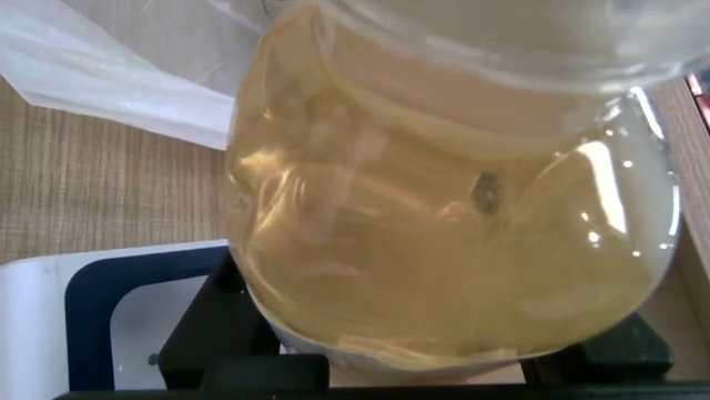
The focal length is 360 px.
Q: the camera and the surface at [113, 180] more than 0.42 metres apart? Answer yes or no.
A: No.
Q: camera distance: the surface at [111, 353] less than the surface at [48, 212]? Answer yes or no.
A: Yes.
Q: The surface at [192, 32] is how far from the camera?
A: I'd say 0.260 metres.
